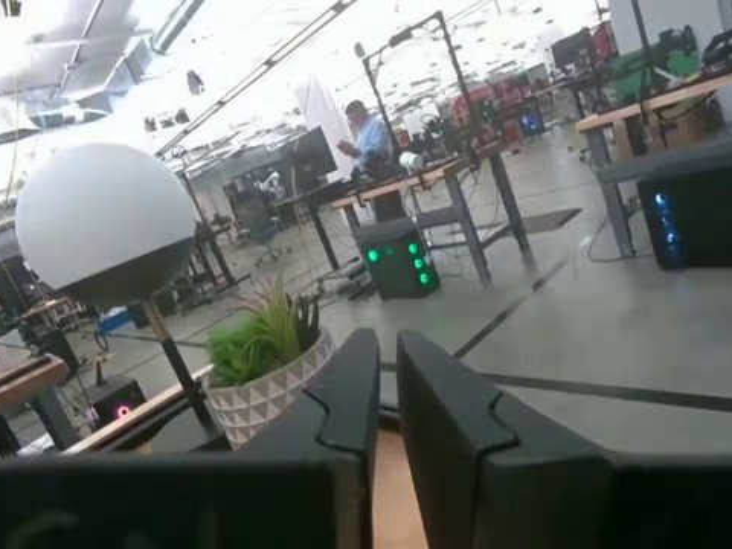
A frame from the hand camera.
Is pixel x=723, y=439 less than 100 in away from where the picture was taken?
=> Yes
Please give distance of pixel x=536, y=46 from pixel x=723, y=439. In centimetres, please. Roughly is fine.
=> 325 cm
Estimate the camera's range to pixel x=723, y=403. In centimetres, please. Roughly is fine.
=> 160 cm
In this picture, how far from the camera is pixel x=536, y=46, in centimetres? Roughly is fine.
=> 382 cm
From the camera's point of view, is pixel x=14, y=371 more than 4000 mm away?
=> No
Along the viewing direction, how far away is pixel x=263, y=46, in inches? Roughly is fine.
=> 157 in
